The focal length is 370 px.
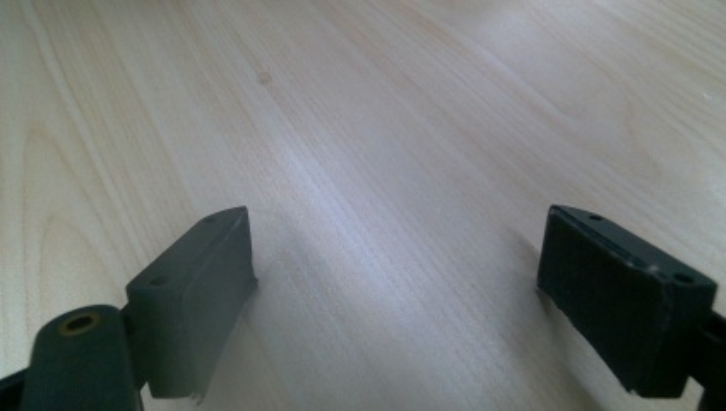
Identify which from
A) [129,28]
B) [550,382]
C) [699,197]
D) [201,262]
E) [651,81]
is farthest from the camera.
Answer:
[129,28]

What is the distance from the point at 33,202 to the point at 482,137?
5.75 inches

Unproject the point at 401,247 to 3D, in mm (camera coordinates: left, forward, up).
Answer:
(-11, 106, -12)

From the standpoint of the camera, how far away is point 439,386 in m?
0.09

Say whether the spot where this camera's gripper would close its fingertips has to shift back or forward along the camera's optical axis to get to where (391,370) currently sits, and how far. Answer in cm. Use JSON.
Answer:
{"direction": "back", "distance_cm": 2.2}

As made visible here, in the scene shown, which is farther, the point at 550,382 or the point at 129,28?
the point at 129,28

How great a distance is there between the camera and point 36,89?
0.14m

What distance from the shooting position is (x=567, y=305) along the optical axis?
8.0 cm

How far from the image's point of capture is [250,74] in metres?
0.14

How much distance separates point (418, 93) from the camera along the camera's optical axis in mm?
135

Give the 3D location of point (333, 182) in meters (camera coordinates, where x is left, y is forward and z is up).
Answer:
(0.009, 0.117, 0.007)

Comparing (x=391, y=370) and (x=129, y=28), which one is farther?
(x=129, y=28)

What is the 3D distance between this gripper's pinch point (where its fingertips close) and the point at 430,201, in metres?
0.01

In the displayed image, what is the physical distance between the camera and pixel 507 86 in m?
0.14

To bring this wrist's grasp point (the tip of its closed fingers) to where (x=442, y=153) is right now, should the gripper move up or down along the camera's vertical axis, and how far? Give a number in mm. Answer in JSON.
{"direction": "up", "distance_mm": 23}

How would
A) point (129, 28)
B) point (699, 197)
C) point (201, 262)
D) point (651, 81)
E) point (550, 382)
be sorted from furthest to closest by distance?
point (129, 28) > point (651, 81) > point (699, 197) > point (550, 382) > point (201, 262)

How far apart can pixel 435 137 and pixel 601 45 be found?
3.30 inches

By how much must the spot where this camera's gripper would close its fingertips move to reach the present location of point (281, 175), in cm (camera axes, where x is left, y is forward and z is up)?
(3.5, 0.6, 1.6)

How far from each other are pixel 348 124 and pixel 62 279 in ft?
0.32

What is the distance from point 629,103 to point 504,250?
0.256 ft

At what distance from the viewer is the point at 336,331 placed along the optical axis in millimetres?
95

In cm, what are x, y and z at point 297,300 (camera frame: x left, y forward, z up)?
(1.7, 9.9, -2.5)

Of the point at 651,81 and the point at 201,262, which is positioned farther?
the point at 651,81

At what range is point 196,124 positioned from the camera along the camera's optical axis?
0.13 m

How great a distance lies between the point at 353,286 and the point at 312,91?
0.246ft

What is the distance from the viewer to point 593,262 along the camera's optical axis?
0.07m

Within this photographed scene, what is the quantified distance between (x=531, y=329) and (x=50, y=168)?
0.16 m
